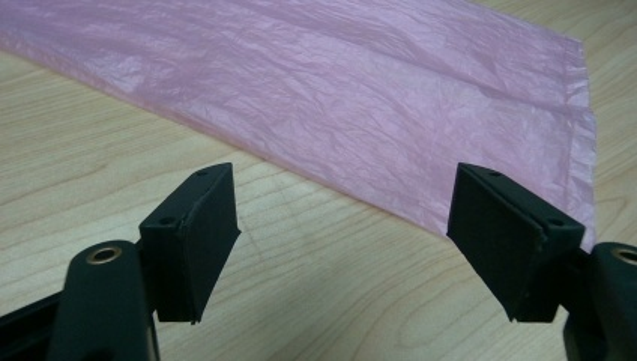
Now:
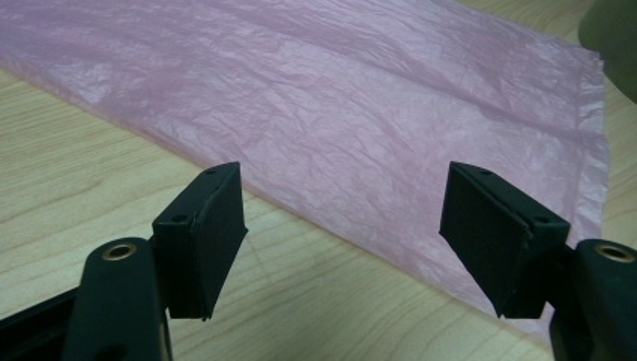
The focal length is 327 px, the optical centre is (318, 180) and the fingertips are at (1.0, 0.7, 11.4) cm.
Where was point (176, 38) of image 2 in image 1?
[202, 32]
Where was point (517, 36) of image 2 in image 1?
[512, 27]
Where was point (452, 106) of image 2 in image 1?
[455, 87]
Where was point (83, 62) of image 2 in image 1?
[114, 55]
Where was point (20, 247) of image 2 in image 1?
[29, 223]
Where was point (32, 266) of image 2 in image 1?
[41, 240]
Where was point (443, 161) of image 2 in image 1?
[451, 136]
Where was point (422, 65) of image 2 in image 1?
[424, 52]
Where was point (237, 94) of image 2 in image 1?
[260, 81]
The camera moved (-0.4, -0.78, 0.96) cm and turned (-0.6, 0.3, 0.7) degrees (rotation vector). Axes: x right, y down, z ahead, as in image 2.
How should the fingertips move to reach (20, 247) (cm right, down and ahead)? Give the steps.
In image 1: (29, 223)
Lens distortion: small
Without the rotation = (29, 223) rotated by (0.6, -0.3, -0.7) degrees = (27, 223)
Disparity in y = 223 - 247 = -24 px
Pixels from centre = 223 - 180 = 43 px
Depth = (focal length × move down - pixels from centre × move ahead) / disparity = (327 × (-0.78) - 43 × 0.96) / (-24) = (-255.06 - 41.28) / (-24) = -296.34 / (-24) = 12.3 cm
Right of the camera = (x - centre x) × depth / focal length = (20 - 318) × 12.3 / 327 = -11.2 cm
Down from the camera = (y - centre y) × depth / focal length = (247 - 180) × 12.3 / 327 = 2.5 cm
Offset = (right, down, depth) - fingertips = (-11.2, 2.5, 12.3) - (1.0, 0.7, 11.4) = (-12.2, 1.8, 0.9) cm
Between the fingers? no
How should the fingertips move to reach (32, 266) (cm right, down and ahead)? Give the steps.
In image 1: (41, 240)
Lens distortion: small
Without the rotation = (41, 240) rotated by (0.6, -0.3, -0.7) degrees = (39, 240)
Disparity in y = 240 - 266 = -26 px
Pixels from centre = 240 - 180 = 60 px
Depth = (focal length × move down - pixels from centre × move ahead) / disparity = (327 × (-0.78) - 60 × 0.96) / (-26) = (-255.06 - 57.6) / (-26) = -312.66 / (-26) = 12.0 cm
Right of the camera = (x - centre x) × depth / focal length = (32 - 318) × 12.0 / 327 = -10.5 cm
Down from the camera = (y - centre y) × depth / focal length = (266 - 180) × 12.0 / 327 = 3.2 cm
Offset = (right, down, depth) - fingertips = (-10.5, 3.2, 12.0) - (1.0, 0.7, 11.4) = (-11.5, 2.5, 0.6) cm
Between the fingers? no
